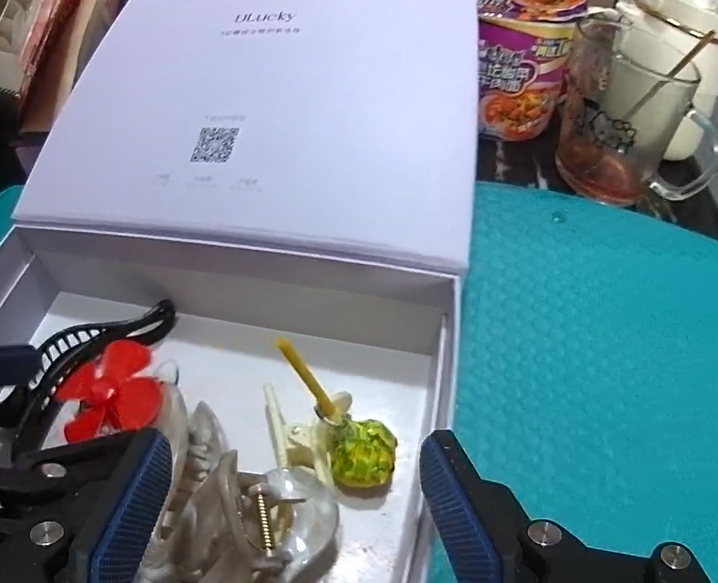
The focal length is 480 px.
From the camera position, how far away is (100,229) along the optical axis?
19.3 cm

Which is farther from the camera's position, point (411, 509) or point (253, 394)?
point (253, 394)

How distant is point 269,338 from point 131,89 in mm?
151

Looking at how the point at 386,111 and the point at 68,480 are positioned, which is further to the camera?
the point at 386,111

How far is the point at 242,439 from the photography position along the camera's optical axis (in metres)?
0.19

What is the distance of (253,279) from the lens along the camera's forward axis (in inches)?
7.80

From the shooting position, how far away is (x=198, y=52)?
0.726ft

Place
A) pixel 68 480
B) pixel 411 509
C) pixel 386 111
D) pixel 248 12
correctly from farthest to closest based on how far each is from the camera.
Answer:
1. pixel 248 12
2. pixel 386 111
3. pixel 411 509
4. pixel 68 480

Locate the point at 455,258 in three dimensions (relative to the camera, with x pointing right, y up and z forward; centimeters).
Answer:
(3.6, 1.2, 17.3)

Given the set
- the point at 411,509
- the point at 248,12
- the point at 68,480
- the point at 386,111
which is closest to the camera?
the point at 68,480

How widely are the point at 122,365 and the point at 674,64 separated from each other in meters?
0.37

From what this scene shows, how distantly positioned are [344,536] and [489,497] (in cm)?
9.5

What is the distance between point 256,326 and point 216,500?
0.339 ft

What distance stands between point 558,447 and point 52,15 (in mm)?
399

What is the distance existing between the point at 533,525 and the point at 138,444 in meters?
0.09

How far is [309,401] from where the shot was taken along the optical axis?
7.90 inches

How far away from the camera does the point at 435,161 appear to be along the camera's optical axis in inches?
7.34

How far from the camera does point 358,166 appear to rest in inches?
7.40

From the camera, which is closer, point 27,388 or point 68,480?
point 68,480

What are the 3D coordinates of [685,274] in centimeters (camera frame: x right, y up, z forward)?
(19.2, 1.2, 23.3)

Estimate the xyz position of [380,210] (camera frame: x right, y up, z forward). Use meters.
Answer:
(0.008, 0.031, 0.181)

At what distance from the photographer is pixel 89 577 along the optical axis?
59 mm

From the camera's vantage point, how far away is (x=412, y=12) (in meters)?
0.22
